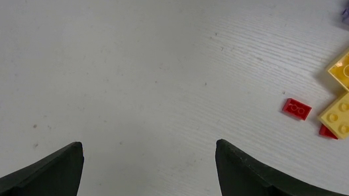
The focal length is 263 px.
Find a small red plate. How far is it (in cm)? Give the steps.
Location: (296, 108)
Edge pixels: (284, 104), (307, 115)
Span in pixels = √((307 − 284)² + (115 − 104)²) = 25 px
True span ≈ 2.7 cm
Distance from the camera = focal length × true span ÷ span in pixels = 263 × 2.7 ÷ 25 = 28.4 cm
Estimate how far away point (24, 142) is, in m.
0.370
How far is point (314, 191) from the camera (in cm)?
7.5
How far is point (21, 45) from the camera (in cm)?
36.3
